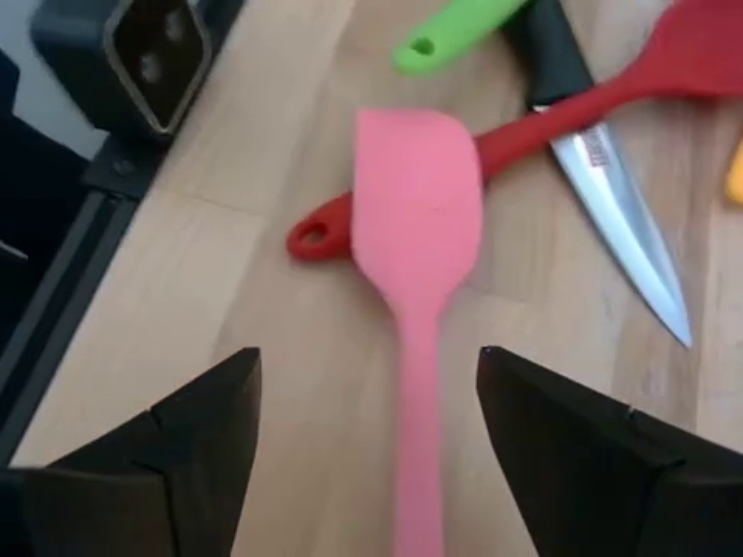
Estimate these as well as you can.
If the gripper were directly over the red spoon at pixel (596,93) but should be over the pink spatula at pixel (407,246), which way should it shift to correct the error, right or left?
left
Which direction should a lid resting on the steel knife at pixel (604,170) be shifted in the image to cover the pink spatula at pixel (407,246) instead, left or right?
left
If you push the red spoon at pixel (596,93) sideways from its left side, as seen from the camera, does it move toward the gripper or away from the gripper?
away from the gripper
With sorted(objs, key=lambda o: o.x), would the steel knife at pixel (604,170) appear before or after a detection at the image's centre column?
after
